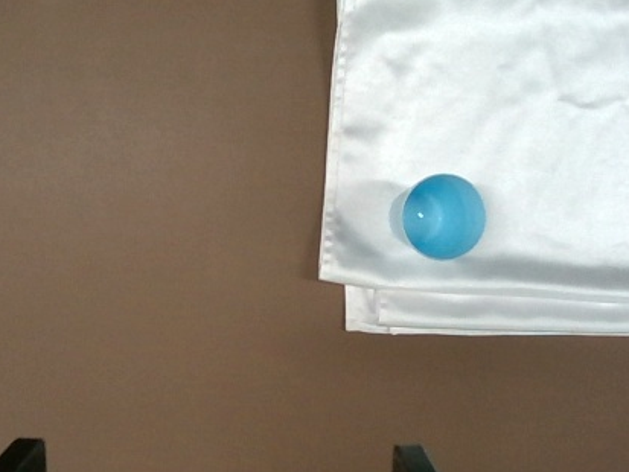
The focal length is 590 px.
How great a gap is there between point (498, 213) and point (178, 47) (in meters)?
0.361

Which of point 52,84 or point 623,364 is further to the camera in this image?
point 623,364

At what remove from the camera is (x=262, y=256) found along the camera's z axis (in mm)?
602

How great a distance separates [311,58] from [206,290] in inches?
10.09

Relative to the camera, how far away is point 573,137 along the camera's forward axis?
613 millimetres

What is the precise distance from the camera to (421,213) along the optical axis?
55.1 cm

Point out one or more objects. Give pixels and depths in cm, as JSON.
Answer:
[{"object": "blue cup", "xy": [442, 215], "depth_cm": 54.3}]

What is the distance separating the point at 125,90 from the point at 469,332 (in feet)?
1.401

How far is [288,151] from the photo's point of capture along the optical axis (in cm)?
59.9

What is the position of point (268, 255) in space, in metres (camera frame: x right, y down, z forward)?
(-0.048, 0.020, 0.602)

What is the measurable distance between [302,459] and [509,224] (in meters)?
0.321

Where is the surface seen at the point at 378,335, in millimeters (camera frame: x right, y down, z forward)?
(64, 103, 613)

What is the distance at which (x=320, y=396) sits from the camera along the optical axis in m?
0.613

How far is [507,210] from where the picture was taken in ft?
2.005

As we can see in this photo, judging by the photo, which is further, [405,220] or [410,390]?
[410,390]

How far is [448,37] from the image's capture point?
1.956 ft

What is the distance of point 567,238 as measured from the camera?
2.019 feet
